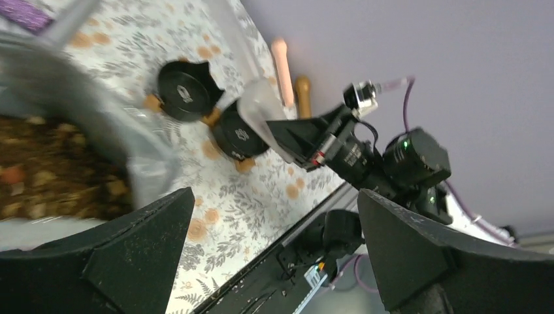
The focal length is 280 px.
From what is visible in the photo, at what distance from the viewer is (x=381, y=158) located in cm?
38.2

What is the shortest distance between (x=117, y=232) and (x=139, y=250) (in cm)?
1.2

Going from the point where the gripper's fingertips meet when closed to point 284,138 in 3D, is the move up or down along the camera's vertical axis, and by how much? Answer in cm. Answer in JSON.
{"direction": "up", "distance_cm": 4.8}

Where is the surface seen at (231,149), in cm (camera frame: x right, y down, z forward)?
(-9.6, -2.2, 58.0)

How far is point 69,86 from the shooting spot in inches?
9.06

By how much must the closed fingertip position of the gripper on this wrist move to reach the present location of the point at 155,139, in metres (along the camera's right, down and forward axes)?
(-0.098, -0.036, 0.080)

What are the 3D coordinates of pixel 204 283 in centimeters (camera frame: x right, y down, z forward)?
(-12.7, 21.2, 48.1)

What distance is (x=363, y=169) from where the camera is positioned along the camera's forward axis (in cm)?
38.5

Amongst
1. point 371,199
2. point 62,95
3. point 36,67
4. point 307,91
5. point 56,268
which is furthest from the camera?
point 307,91

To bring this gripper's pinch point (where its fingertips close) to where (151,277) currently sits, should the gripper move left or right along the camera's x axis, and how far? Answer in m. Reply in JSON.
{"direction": "left", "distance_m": 0.045}

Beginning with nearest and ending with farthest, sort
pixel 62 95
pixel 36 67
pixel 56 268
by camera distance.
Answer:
pixel 56 268, pixel 36 67, pixel 62 95

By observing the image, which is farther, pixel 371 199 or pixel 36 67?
pixel 36 67

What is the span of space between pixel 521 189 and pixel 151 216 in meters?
0.81

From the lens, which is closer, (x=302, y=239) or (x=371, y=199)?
(x=371, y=199)

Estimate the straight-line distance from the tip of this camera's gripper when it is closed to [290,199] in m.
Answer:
0.53

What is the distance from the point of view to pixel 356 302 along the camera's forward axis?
67.0cm

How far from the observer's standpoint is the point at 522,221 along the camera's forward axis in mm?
664

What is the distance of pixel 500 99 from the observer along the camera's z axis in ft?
1.97

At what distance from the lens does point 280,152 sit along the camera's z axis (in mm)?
399

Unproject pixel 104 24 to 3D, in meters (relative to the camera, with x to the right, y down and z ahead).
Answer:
(-0.350, -0.273, 0.561)

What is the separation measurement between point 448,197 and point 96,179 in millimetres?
474

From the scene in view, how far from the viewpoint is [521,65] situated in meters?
0.56

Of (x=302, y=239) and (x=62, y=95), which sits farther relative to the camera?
(x=302, y=239)

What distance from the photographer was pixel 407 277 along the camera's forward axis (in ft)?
0.31

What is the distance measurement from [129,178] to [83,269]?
0.29m

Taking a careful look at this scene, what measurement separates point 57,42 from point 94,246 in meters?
0.55

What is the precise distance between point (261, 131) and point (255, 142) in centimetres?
24.9
